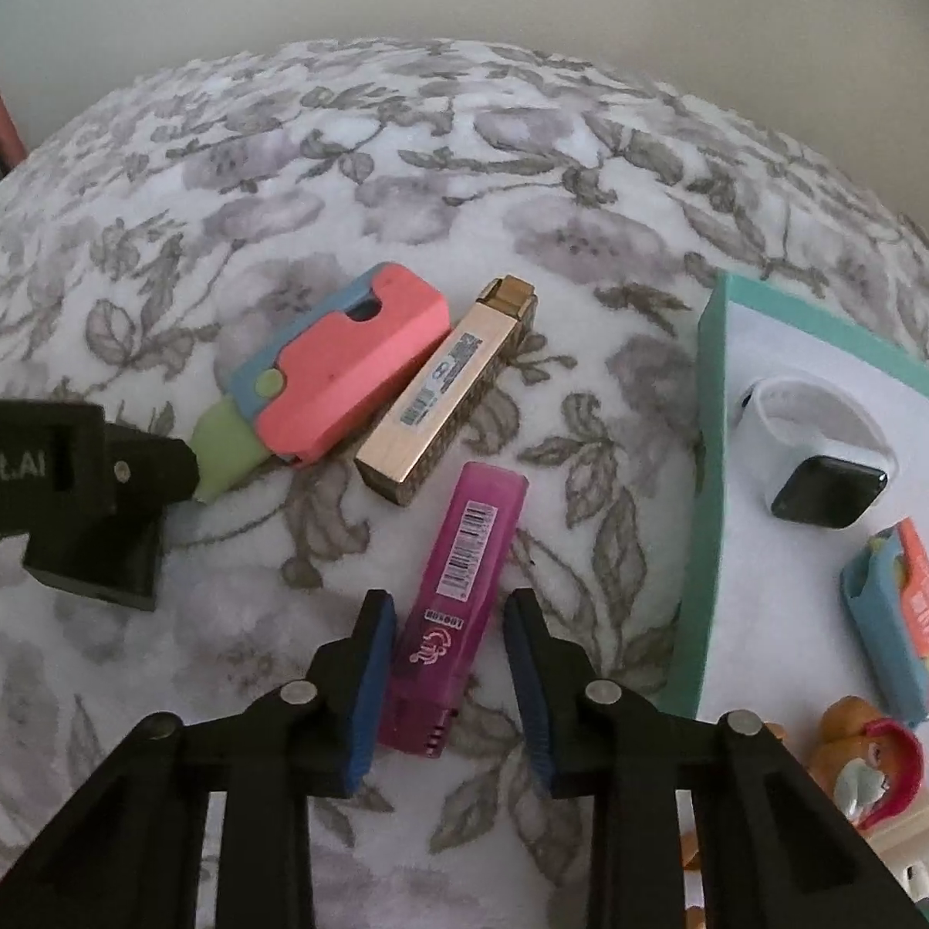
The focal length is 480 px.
Q1. How wide is the magenta lighter, so I know how far to open the claw?
A1. Probably around 19 millimeters.

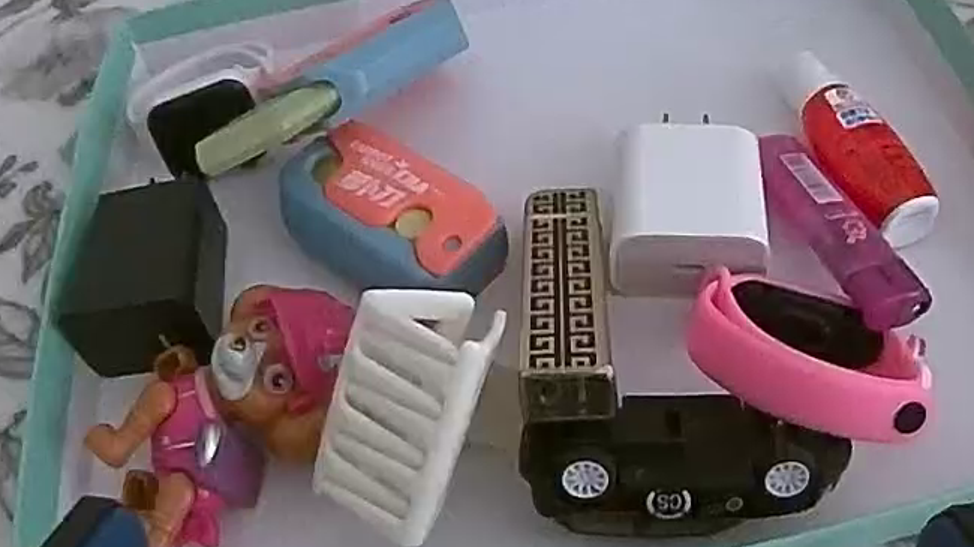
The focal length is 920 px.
Q2. How wide is the black toy car near (x=669, y=466), so I know how far to open the claw?
A2. Probably around 32 millimeters.

